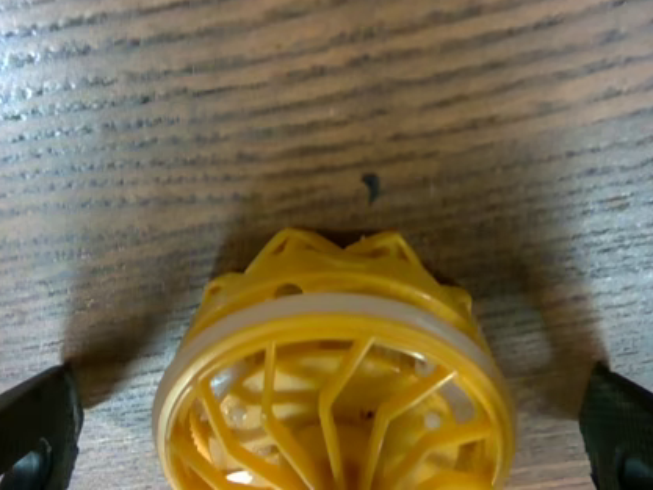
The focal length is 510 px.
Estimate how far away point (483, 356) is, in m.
0.066
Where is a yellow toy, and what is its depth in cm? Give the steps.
Position in the image: (334, 389)
Endpoints: (174, 360), (492, 360)
Size in pixels = 492 - 174 = 318 px
Physical size ≈ 4.2 cm
Depth = focal length * physical size / size in pixels = 510 * 4.2 / 318 = 6.7 cm
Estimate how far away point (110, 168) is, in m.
0.078
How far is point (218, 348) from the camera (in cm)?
6.4
